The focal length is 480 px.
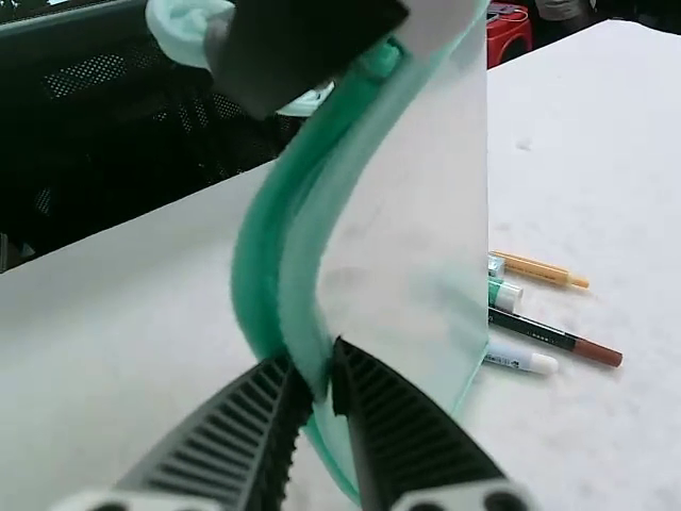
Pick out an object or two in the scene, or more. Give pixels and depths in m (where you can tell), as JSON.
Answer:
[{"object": "pencil", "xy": [537, 270], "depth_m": 0.328}, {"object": "translucent pouch", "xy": [414, 246]}]

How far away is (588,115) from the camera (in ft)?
1.448

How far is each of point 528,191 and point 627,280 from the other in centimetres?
10.8

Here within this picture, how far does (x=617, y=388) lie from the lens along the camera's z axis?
10.49 inches

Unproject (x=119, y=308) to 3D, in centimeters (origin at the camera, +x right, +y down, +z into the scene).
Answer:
(-18.3, 4.1, 39.9)

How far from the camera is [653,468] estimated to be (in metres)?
0.235

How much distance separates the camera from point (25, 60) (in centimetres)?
37.9

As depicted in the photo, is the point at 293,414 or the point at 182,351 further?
the point at 182,351

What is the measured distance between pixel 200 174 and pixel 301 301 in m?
0.506

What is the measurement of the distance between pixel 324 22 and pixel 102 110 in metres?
0.453

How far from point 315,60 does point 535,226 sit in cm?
30.1

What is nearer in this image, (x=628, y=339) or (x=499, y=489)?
(x=499, y=489)

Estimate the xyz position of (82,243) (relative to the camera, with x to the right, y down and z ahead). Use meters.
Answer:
(-0.252, -0.014, 0.471)

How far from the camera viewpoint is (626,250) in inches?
12.90

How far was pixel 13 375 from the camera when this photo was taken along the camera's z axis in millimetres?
373

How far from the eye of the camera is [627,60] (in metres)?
0.495

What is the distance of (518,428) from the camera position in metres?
0.262
